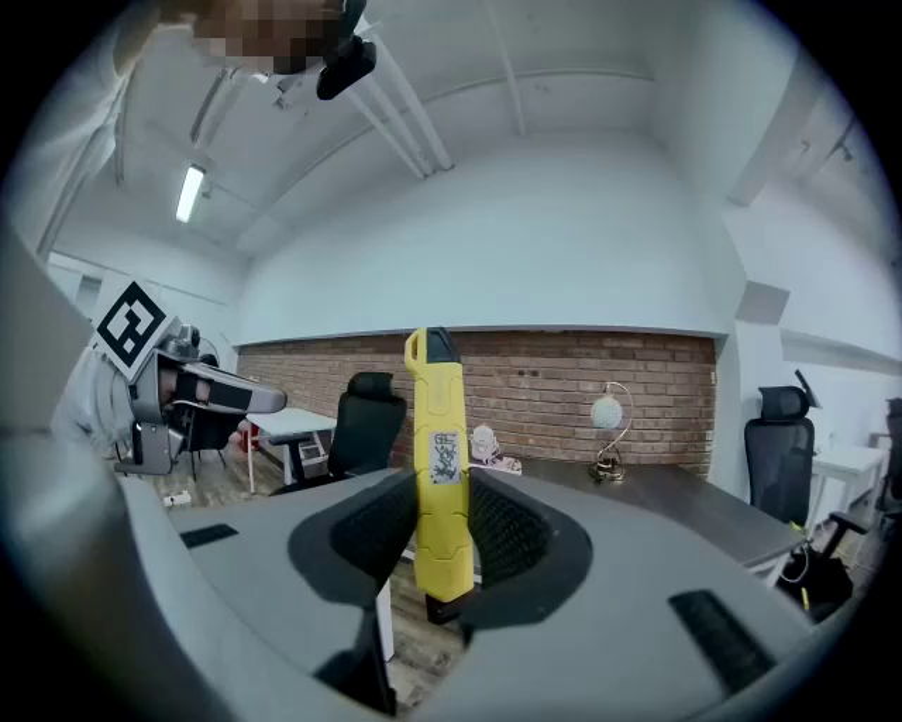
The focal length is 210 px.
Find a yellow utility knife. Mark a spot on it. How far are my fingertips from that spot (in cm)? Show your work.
Where the fingertips would meet: pixel (434, 461), depth ~ 10.7 cm
Yellow utility knife: pixel (434, 425), depth ~ 10.8 cm
Ahead = object depth - fingertip depth = 10.8 - 10.7 = 0.1 cm
Right of the fingertips ~ 0.0 cm
Down from the fingertips ~ -2.0 cm
Distance = sqrt(ahead**2 + right**2 + down**2) = sqrt(0.1**2 + 0.0**2 + (-2.0)**2) = 2.0 cm
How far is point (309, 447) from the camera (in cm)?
128.0
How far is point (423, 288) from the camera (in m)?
1.247
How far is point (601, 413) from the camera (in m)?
0.735
